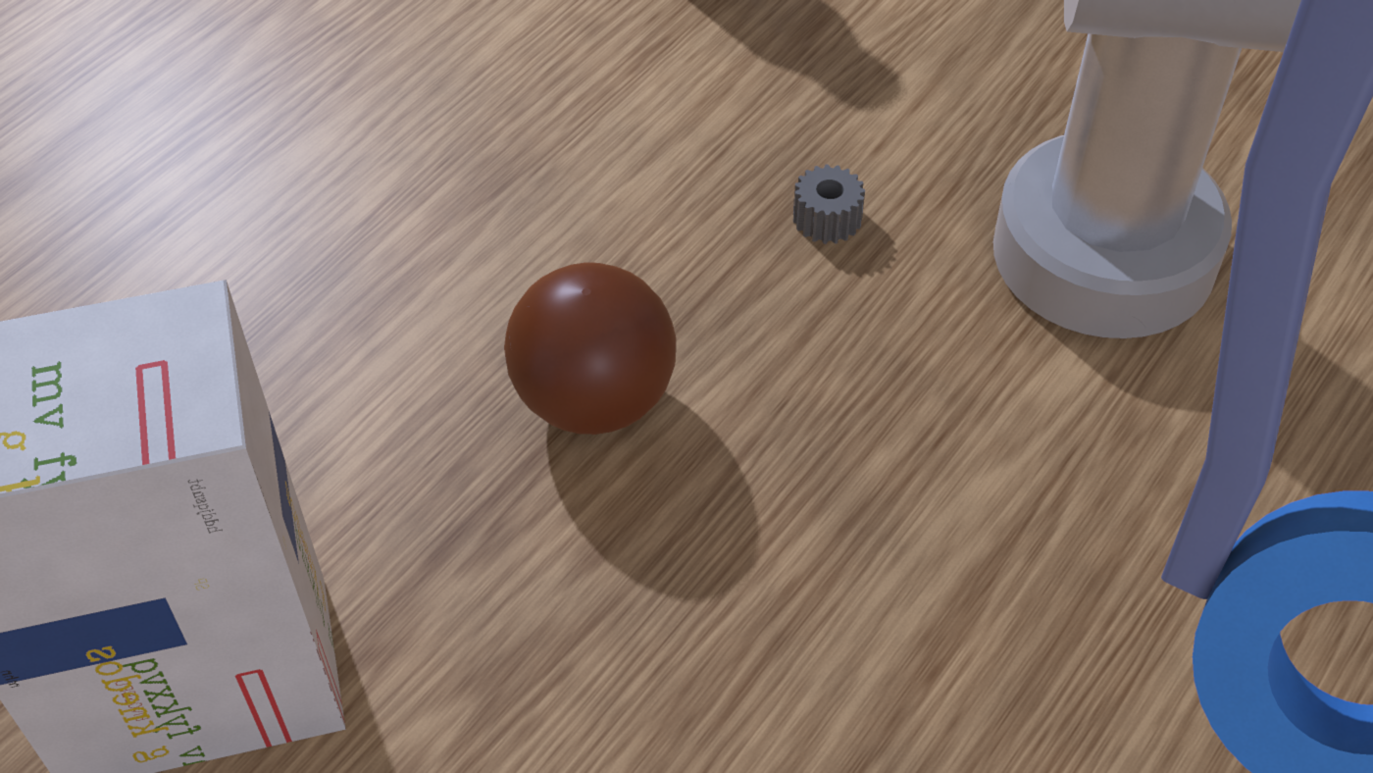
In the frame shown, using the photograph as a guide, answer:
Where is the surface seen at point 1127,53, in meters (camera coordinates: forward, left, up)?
(0.617, -0.160, 0.121)

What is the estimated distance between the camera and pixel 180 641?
1.734ft

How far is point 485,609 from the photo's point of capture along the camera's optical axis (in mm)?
627

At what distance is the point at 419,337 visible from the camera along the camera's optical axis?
0.707 meters

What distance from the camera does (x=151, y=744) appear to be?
572 millimetres

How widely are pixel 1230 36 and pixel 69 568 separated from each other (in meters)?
0.418

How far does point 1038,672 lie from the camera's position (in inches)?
24.04

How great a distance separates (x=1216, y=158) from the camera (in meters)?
0.771

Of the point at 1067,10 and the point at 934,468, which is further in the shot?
the point at 934,468

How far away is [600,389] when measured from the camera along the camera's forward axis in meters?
0.632

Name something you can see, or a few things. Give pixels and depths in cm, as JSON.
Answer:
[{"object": "gear", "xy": [829, 204], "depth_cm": 72.8}]

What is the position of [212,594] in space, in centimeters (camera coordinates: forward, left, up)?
(51.4, 14.3, -6.3)

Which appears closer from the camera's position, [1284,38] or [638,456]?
[1284,38]

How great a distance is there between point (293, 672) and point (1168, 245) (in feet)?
1.253

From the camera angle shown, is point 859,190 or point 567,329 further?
point 859,190

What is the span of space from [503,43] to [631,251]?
0.493ft

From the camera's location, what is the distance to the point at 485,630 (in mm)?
622

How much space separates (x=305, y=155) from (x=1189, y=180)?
1.268ft
